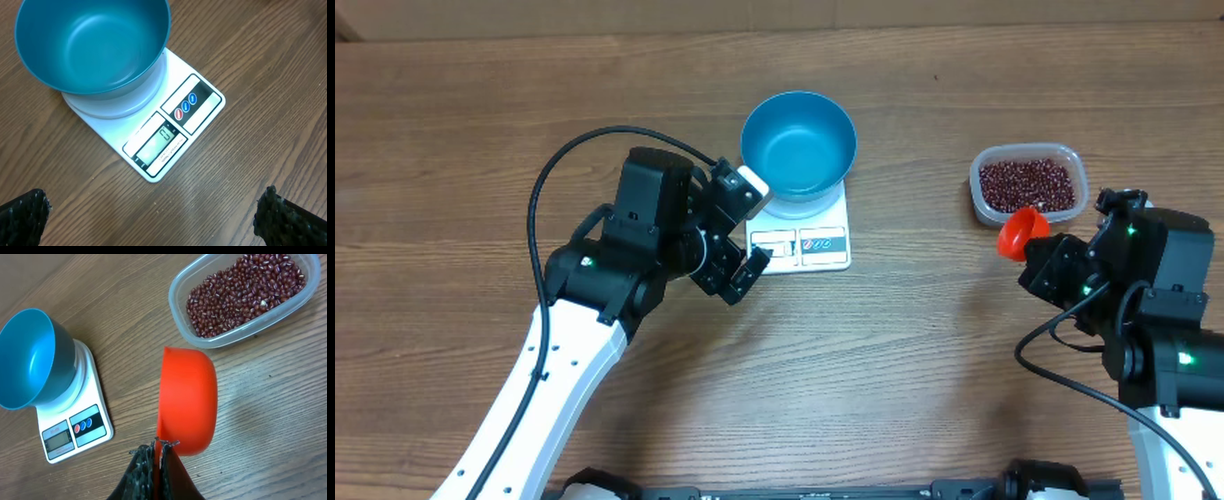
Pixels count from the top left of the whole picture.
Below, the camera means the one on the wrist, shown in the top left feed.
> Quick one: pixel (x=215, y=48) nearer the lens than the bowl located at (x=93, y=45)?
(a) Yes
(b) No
(b)
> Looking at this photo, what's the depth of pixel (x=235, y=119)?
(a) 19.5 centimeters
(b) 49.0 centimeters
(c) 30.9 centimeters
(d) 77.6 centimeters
(c)
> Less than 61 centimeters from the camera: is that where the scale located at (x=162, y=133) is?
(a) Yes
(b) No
(a)
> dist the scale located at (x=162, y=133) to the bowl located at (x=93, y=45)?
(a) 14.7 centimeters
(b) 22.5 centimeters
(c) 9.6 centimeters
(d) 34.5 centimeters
(a)
